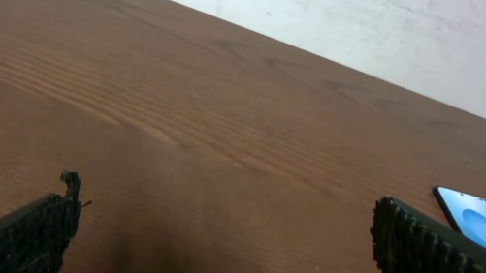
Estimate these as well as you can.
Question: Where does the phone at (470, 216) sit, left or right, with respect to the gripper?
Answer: Right

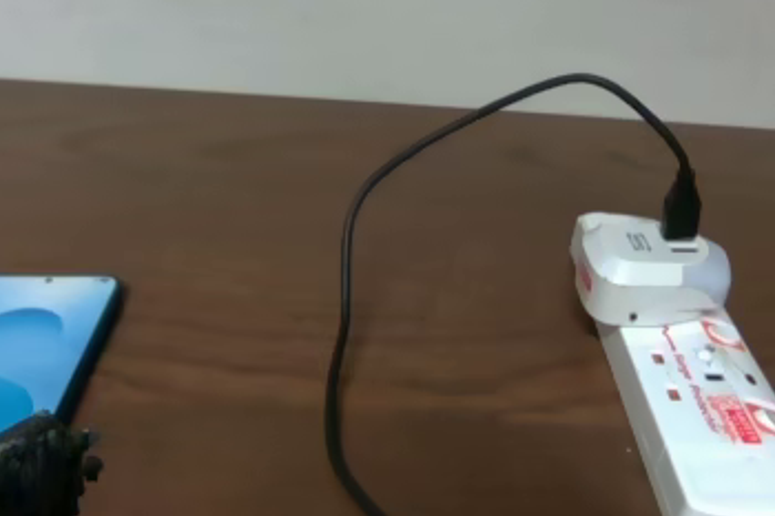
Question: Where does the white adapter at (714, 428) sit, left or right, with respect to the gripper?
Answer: Right

